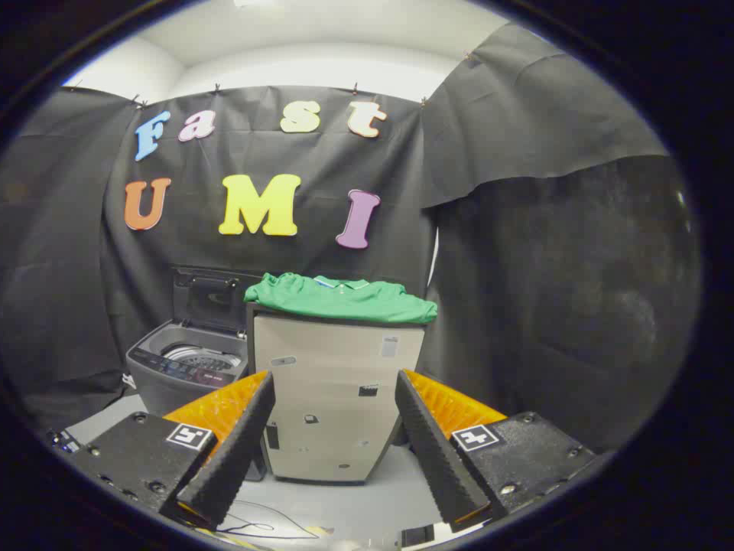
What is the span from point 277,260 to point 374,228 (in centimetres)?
46.9

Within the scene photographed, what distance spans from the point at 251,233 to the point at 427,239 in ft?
2.556

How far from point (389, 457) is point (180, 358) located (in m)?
1.133

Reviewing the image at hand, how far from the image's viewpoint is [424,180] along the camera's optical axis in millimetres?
1048

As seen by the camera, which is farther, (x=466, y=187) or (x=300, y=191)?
(x=300, y=191)

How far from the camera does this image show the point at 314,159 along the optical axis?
0.992 meters

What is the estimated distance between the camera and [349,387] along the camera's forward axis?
0.514 metres

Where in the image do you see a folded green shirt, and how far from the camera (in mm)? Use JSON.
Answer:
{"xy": [341, 298], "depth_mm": 558}

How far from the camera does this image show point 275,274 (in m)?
1.047

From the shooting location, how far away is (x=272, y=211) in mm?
983

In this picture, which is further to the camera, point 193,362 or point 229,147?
point 229,147

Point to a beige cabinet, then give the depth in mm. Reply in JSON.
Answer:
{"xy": [334, 398], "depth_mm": 516}

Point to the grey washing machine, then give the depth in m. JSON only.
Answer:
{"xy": [187, 367], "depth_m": 0.481}

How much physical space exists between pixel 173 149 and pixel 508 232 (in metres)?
1.542

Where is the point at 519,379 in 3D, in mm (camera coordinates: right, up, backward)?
(457, -340, -549)

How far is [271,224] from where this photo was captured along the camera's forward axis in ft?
3.253

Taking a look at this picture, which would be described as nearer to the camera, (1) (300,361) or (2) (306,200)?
(1) (300,361)

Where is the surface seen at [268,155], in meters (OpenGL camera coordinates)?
(-0.434, 0.639, -0.940)

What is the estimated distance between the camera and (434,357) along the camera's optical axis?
40.58 inches

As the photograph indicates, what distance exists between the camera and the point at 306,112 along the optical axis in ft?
3.088
